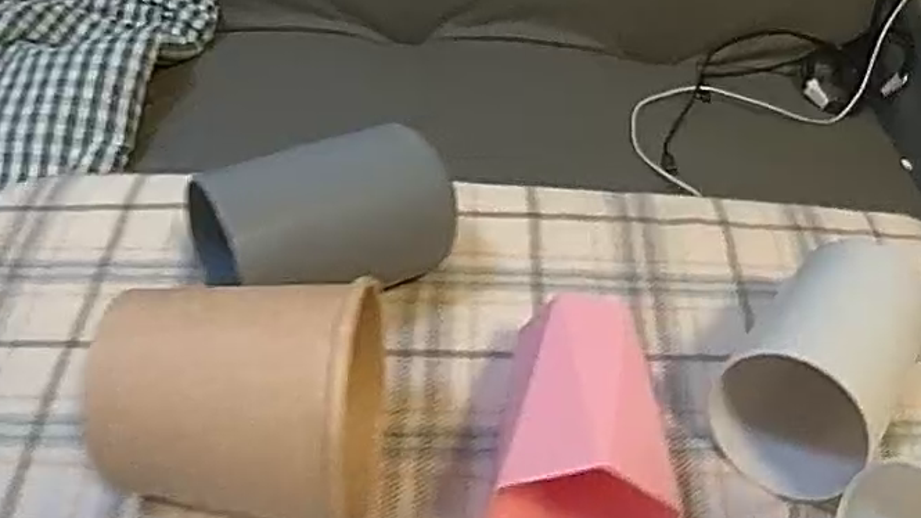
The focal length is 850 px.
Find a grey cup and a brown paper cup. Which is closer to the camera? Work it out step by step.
Grey cup: at (324, 213), depth ≈ 32.8 cm
Brown paper cup: at (240, 402), depth ≈ 24.8 cm
Depths: 24.8 < 32.8
Closer to the camera: brown paper cup
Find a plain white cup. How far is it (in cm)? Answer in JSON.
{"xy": [801, 402], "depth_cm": 33.4}
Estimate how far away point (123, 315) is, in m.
0.266
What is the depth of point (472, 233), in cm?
41.4
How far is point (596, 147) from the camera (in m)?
0.813
